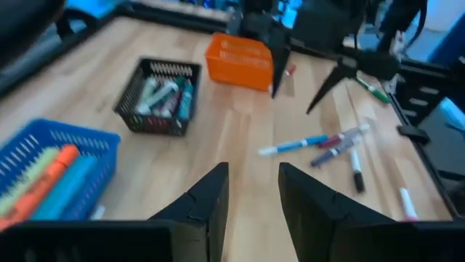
### Checking: how far is the blue-capped marker @ 291,145 from my camera right now (cm)? Tell me briefly.
38.9 cm or so.

### Relative to my fingertips, how far to the side is the blue-capped marker @ 291,145 (cm)? Tell me briefly.
8.4 cm to the right, roughly.

